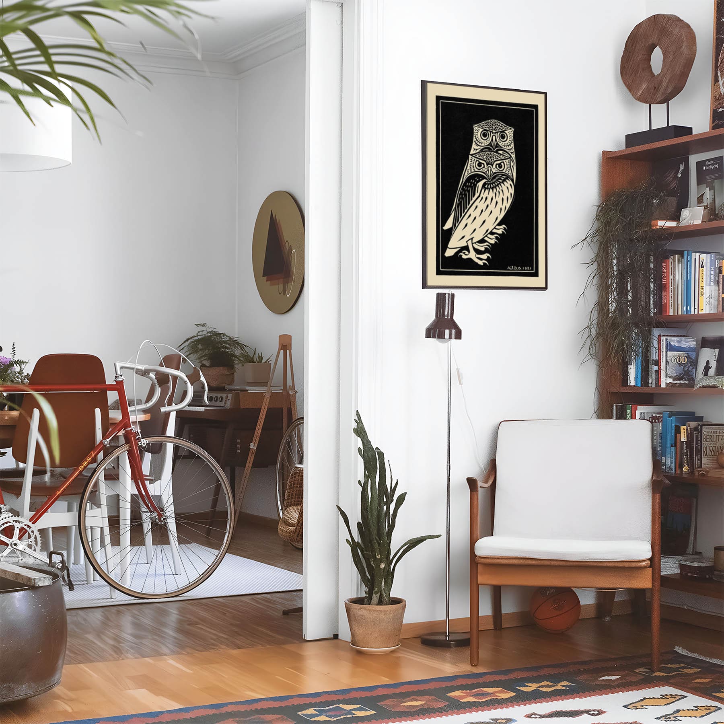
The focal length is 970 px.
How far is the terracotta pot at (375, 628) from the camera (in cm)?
335.2
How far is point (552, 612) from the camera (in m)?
3.627
